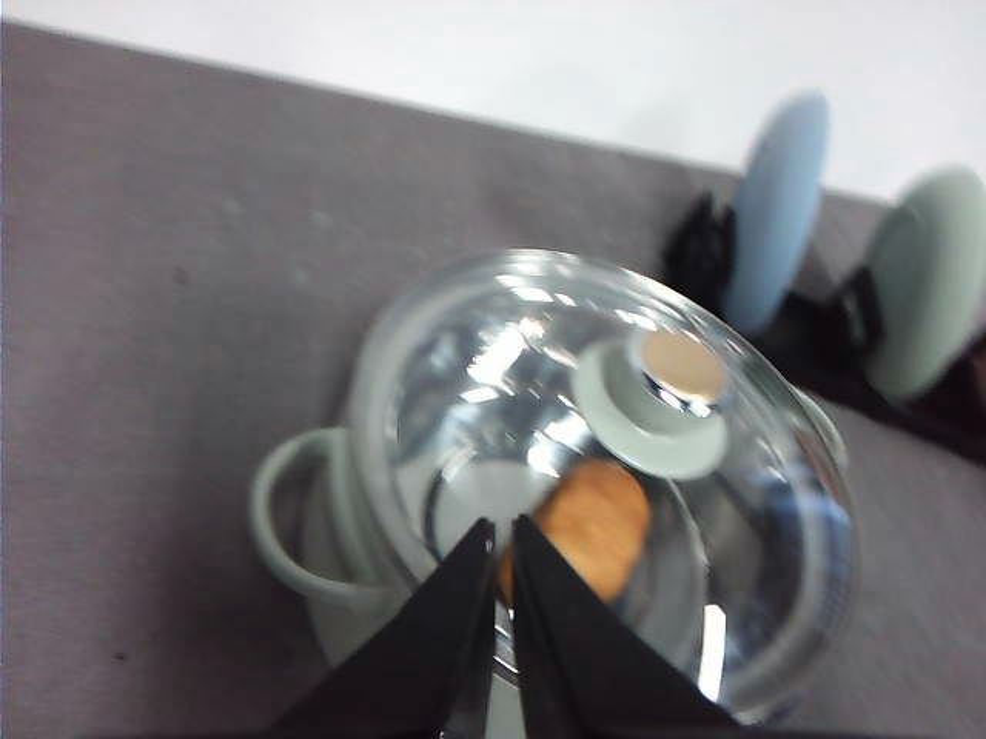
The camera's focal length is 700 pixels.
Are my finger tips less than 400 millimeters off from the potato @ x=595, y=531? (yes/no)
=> Yes.
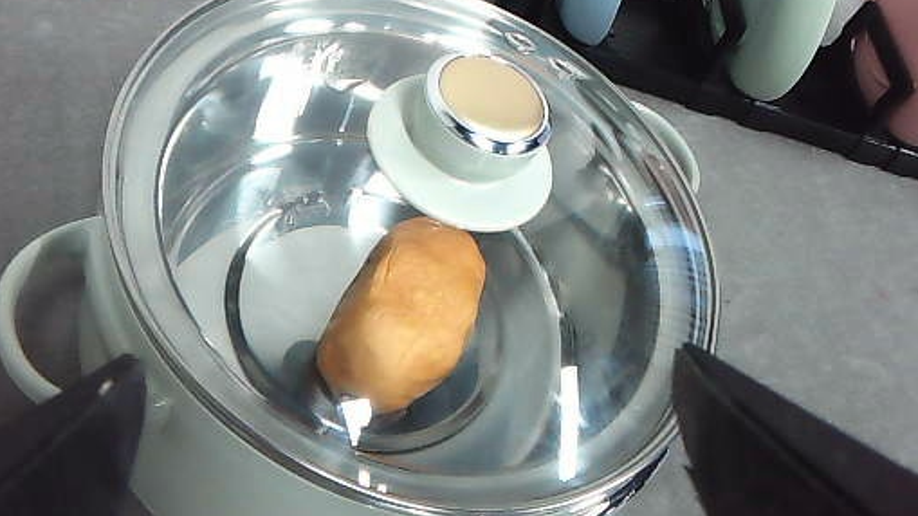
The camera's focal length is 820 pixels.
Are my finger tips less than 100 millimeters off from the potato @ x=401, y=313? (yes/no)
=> No.
